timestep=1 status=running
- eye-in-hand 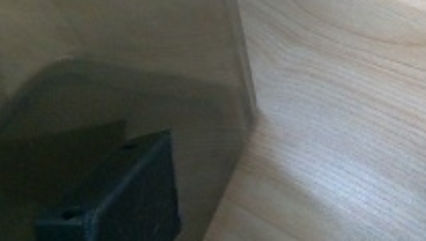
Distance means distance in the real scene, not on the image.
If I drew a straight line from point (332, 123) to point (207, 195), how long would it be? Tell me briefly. Approximately 0.055 meters.
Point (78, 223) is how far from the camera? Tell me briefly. Around 0.069 meters.
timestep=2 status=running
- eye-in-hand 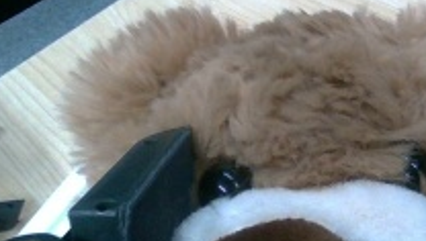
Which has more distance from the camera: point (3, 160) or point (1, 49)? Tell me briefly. Point (1, 49) is the farther one.
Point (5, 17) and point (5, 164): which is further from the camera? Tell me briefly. It would be point (5, 17).
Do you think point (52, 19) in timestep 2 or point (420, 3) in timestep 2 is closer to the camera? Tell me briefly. The nearer one is point (420, 3) in timestep 2.
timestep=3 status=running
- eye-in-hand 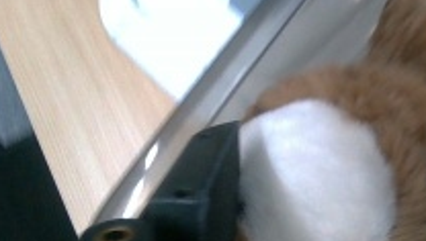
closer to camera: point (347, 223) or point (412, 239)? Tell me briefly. Point (412, 239) is nearer.
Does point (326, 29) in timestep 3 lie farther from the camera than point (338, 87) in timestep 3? yes
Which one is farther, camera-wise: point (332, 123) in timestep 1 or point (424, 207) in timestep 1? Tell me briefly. Point (332, 123) in timestep 1 is further away.
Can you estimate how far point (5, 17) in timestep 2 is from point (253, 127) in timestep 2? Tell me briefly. Around 1.498 meters, point to point.
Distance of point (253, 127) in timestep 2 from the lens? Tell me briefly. Looks like 0.098 meters.
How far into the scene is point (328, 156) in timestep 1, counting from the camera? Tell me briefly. 0.162 meters from the camera.
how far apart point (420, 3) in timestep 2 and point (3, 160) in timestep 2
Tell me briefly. The distance is about 0.393 meters.
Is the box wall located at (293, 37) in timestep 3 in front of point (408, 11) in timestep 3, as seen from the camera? no
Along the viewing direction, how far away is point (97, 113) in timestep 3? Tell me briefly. 0.271 meters, roughly.
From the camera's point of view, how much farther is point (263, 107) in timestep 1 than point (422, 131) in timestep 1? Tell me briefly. Something like 0.030 meters.
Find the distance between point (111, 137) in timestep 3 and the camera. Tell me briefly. Maybe 0.263 meters.
